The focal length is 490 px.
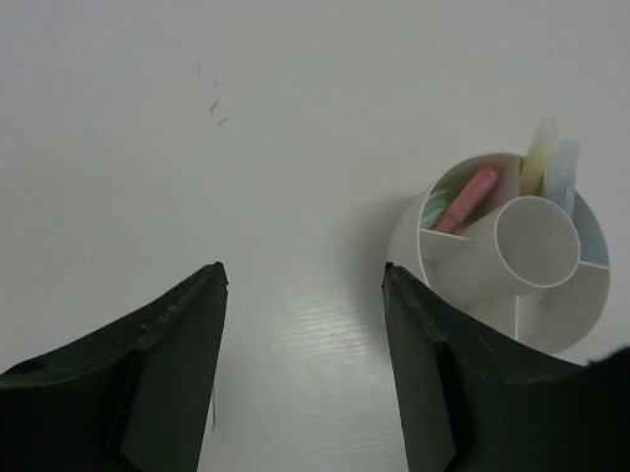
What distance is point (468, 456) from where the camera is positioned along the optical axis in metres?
0.070

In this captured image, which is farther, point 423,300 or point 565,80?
point 565,80

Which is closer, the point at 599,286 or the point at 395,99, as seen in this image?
the point at 599,286

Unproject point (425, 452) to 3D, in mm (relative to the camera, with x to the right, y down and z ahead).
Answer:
(22, 44, 98)

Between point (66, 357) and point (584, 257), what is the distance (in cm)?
36.3

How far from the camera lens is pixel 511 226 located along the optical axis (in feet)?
1.089

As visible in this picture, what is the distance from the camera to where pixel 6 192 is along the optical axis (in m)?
0.379

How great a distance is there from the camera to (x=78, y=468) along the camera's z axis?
0.218ft

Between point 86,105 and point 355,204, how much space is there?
0.245 metres

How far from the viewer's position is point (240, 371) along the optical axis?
14.65 inches

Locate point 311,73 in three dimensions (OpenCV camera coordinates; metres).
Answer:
(-0.004, -0.155, 0.455)

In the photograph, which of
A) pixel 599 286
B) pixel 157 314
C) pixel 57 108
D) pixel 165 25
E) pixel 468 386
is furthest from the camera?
pixel 165 25

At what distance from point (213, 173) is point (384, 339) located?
198 mm

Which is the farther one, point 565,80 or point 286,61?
point 565,80

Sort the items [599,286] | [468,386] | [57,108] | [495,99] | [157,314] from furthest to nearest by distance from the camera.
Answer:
[495,99]
[57,108]
[599,286]
[157,314]
[468,386]

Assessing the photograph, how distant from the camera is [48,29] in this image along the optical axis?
1.387 ft

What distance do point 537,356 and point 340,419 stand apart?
32.1 cm

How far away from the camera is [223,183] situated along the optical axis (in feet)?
1.348

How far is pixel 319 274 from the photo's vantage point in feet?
1.321

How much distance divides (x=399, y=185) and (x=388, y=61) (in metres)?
0.134

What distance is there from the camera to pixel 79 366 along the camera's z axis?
0.075 m

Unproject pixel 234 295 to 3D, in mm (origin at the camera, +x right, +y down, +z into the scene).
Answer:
(-63, 47, 387)

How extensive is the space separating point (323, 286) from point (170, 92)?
21.8 centimetres
